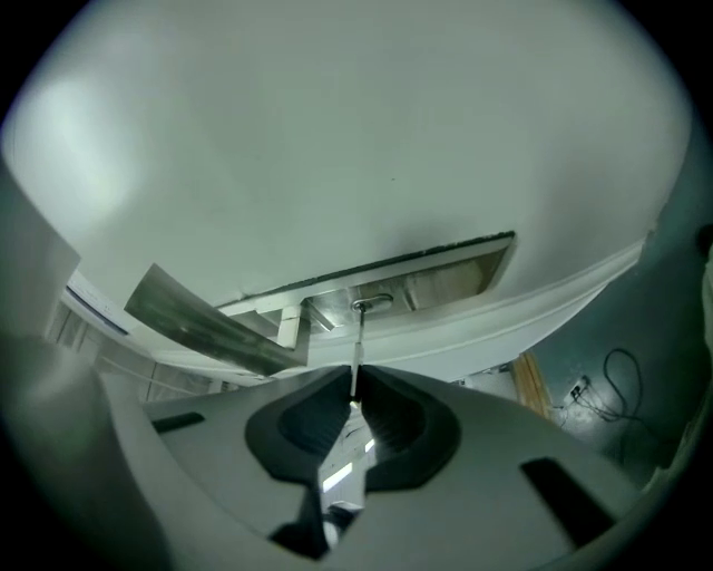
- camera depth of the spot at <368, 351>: 10.4 inches.
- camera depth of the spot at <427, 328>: 9.0 inches.
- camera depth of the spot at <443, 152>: 2.5 inches.
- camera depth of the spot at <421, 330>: 9.1 inches.
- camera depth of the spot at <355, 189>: 3.1 inches.
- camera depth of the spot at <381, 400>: 3.2 inches.
